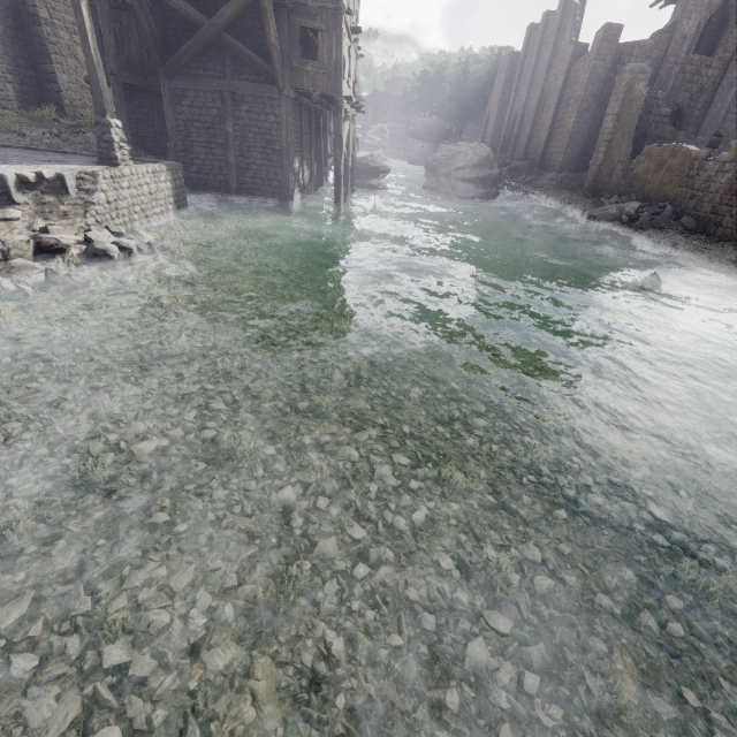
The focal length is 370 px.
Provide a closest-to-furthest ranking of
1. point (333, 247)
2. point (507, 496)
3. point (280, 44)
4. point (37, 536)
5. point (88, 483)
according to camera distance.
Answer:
point (37, 536) → point (88, 483) → point (507, 496) → point (333, 247) → point (280, 44)

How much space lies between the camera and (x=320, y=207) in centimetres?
1917

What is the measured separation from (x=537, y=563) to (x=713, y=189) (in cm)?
2194

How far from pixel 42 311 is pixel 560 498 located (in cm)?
892

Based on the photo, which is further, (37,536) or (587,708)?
(37,536)

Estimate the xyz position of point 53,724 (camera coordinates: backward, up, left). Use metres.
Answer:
(-2.43, -2.35, 2.08)

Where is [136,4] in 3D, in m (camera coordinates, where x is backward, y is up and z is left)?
(-12.89, 12.75, 8.12)

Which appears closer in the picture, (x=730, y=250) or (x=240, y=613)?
(x=240, y=613)

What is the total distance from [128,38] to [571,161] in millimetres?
29856

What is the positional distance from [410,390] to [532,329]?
4.55m

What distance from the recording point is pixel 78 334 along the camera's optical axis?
6.11m

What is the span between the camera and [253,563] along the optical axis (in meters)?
3.51

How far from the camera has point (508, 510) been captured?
4.42 meters

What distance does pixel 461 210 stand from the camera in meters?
23.8

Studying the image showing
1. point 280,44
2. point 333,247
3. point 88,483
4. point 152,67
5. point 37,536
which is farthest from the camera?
point 152,67

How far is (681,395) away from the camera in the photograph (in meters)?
7.07

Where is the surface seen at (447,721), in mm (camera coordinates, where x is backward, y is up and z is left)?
(-2727, -2612, -584)

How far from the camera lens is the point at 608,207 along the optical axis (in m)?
21.0

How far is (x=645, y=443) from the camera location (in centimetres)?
579

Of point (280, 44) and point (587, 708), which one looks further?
point (280, 44)

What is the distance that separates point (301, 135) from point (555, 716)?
2142 centimetres

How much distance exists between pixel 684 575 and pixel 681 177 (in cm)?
2274

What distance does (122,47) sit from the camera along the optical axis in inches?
661
